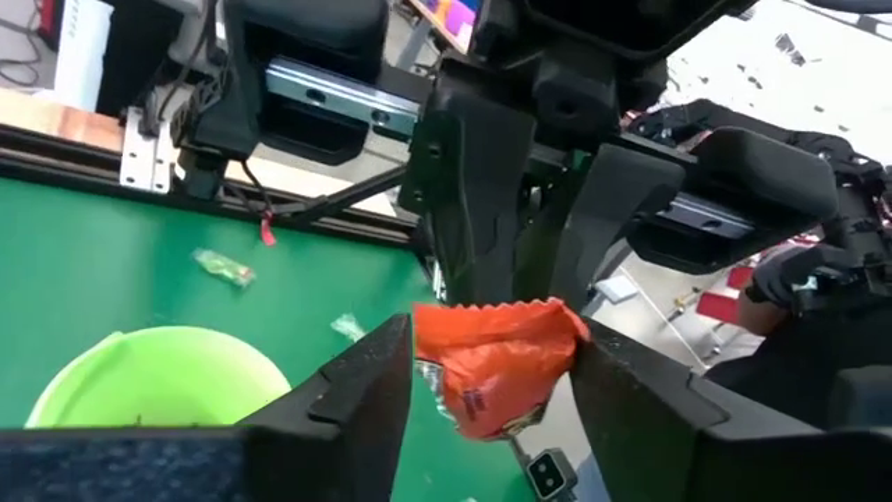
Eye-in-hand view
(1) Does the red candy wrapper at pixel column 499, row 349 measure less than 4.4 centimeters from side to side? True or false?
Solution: true
